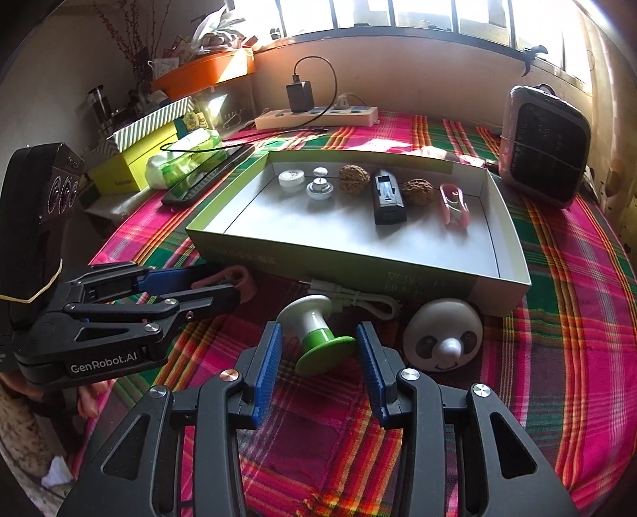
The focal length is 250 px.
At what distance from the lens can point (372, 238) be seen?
0.616 feet

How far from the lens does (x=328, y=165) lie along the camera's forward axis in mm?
248

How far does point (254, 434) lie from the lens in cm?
10.6

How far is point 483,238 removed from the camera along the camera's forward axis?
171 millimetres

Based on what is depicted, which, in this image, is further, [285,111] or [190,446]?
[285,111]

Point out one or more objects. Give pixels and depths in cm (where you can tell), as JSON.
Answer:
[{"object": "tan wall", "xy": [418, 75], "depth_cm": 38.0}, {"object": "barred window", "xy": [418, 15]}]

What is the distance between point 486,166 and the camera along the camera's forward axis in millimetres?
250

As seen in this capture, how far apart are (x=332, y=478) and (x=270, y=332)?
0.082 meters

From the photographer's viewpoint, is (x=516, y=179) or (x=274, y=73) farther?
(x=274, y=73)

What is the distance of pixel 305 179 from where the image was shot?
0.264m

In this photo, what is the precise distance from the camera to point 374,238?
0.188m

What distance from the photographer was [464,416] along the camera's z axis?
0.061 metres

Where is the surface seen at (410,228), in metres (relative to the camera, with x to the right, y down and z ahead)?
(0.077, -0.032, 0.190)

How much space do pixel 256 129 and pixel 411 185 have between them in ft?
1.405

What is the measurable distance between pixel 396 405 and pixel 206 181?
1.085 feet

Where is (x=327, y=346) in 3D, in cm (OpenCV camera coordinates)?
(0.5, 3.5, 10.4)

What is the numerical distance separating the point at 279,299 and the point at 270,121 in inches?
17.19

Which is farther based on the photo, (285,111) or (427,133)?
(285,111)
